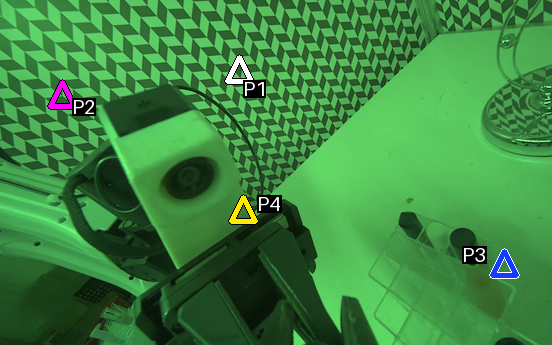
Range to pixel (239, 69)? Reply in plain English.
I'd estimate 0.543 metres.
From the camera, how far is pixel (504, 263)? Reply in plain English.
It's 0.202 metres away.
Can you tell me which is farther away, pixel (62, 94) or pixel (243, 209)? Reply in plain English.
The more distant is pixel (62, 94).
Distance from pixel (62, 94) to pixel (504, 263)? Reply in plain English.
approx 0.751 metres
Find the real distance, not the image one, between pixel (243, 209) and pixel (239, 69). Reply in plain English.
roughly 0.476 metres
